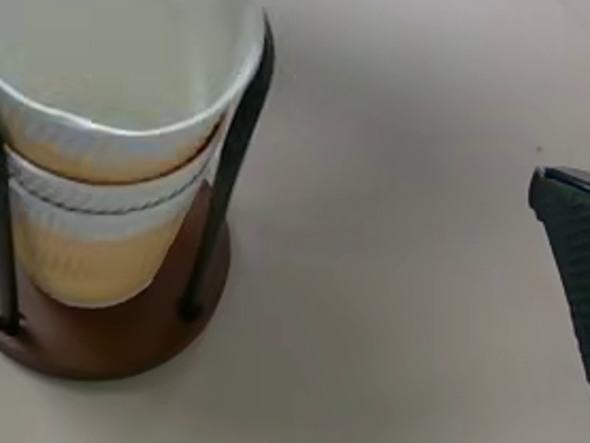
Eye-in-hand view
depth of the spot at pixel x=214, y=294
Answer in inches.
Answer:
12.1
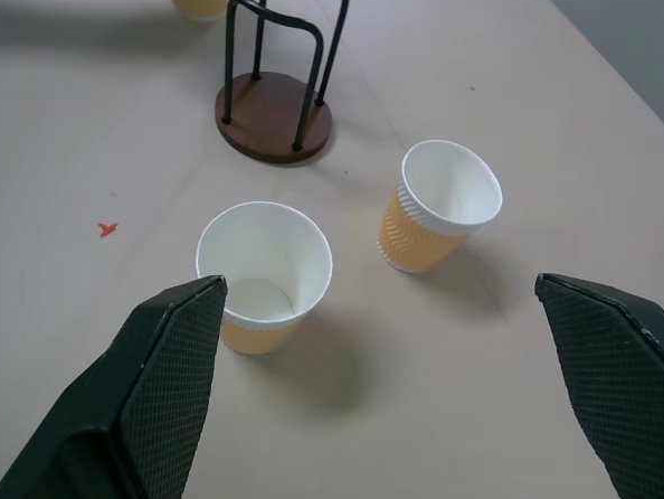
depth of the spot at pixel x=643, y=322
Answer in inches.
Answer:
2.8
